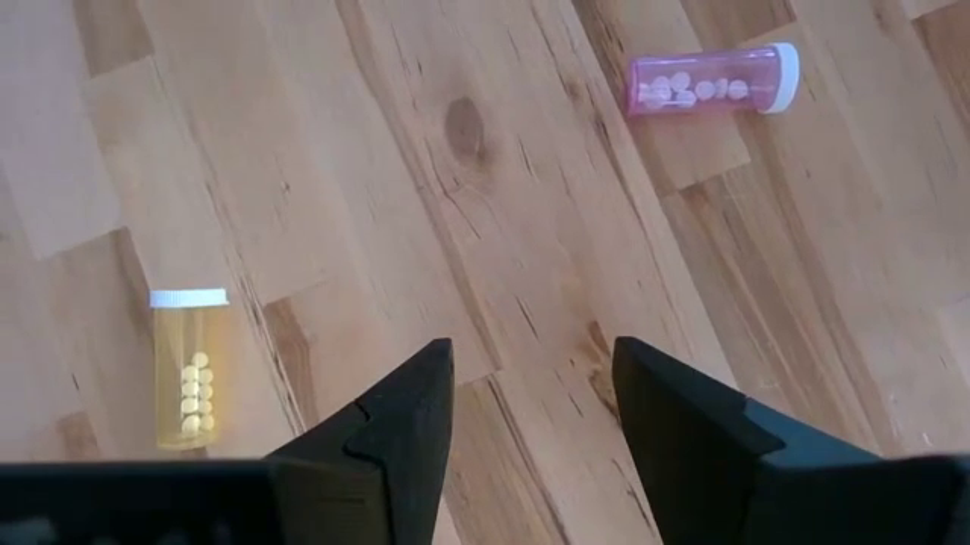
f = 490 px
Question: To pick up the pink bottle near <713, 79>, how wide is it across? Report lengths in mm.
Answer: 24 millimetres

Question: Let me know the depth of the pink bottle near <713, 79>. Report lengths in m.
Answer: 0.207 metres

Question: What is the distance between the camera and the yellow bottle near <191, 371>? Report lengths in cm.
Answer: 20.5 centimetres

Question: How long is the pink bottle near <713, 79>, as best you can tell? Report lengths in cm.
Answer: 6.4 centimetres

